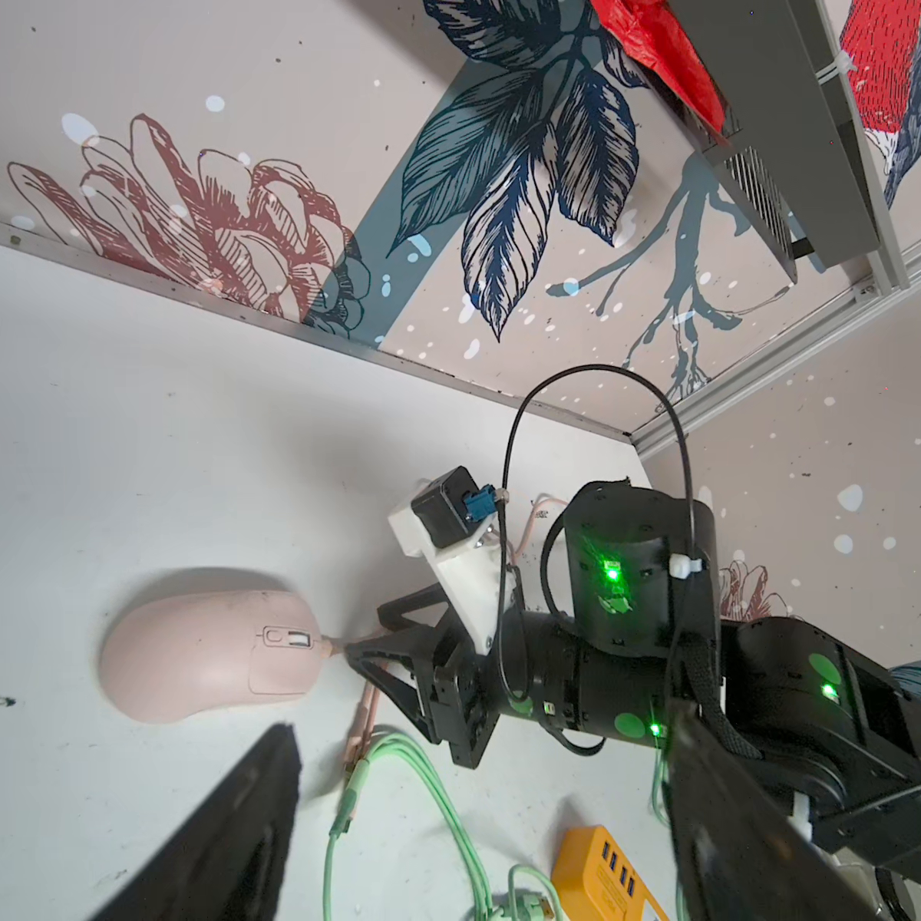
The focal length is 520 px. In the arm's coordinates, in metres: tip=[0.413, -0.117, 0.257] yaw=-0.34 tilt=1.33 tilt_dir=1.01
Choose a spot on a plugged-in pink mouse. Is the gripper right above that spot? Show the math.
Plugged-in pink mouse: at (214, 650)
Spot straight below the gripper: (110, 888)
Error right in the image ≈ 0.006 m
Error up in the image ≈ 0.098 m
Image right, in the arm's axes = (cos(yaw), sin(yaw)) = (cos(-0.34), sin(-0.34)) = (0.943, -0.333)
Image up, in the arm's axes = (-sin(yaw), cos(yaw)) = (0.333, 0.943)
Move = error right × image right + error up × image up = 0.006 × (0.943, -0.333) + 0.098 × (0.333, 0.943) = (0.038, 0.090) m
New position = tip + move = (0.413, -0.117) + (0.038, 0.090) = (0.451, -0.027) m
Distance to move = √(0.038² + 0.090²) = 0.098 m
Lined up (within 0.02 m)? 0.098 ≥ 0.02, so no
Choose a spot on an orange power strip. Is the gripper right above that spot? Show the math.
Orange power strip: at (602, 893)
Spot straight below the gripper: (110, 888)
Error right in the image ≈ 0.304 m
Error up in the image ≈ 0.016 m
Image right, in the arm's axes = (cos(yaw), sin(yaw)) = (cos(-0.34), sin(-0.34)) = (0.943, -0.333)
Image up, in the arm's axes = (-sin(yaw), cos(yaw)) = (0.333, 0.943)
Move = error right × image right + error up × image up = 0.304 × (0.943, -0.333) + 0.016 × (0.333, 0.943) = (0.292, -0.086) m
New position = tip + move = (0.413, -0.117) + (0.292, -0.086) = (0.705, -0.203) m
Distance to move = √(0.292² + (-0.086)²) = 0.304 m
Lined up (within 0.02 m)? 0.304 ≥ 0.02, so no
